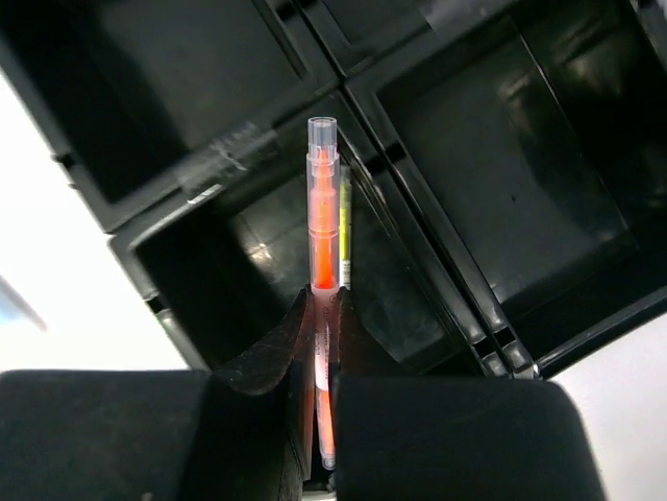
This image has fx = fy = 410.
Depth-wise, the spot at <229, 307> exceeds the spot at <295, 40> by 69 mm.
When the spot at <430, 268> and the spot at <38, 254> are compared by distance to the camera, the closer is the spot at <430, 268>.
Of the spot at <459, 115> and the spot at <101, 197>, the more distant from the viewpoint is the spot at <459, 115>.
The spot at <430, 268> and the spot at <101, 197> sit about 141 mm from each other.
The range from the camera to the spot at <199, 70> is 237 mm.
